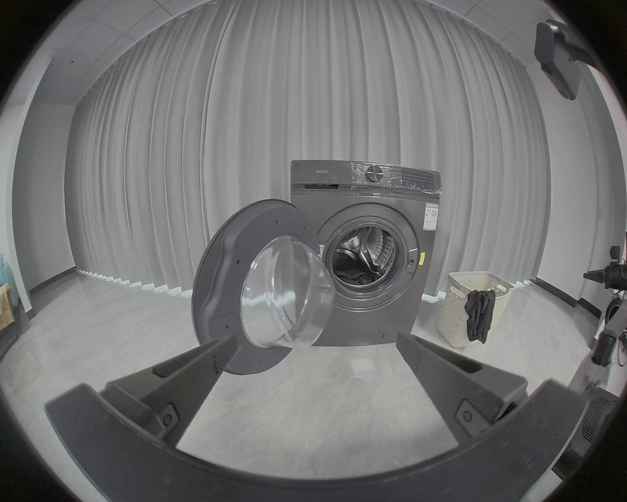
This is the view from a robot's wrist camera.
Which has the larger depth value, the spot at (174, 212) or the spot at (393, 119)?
The spot at (174, 212)
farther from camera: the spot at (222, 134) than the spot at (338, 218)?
Yes
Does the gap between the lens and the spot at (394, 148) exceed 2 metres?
No
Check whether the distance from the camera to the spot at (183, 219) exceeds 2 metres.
No
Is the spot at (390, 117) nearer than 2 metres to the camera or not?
Yes
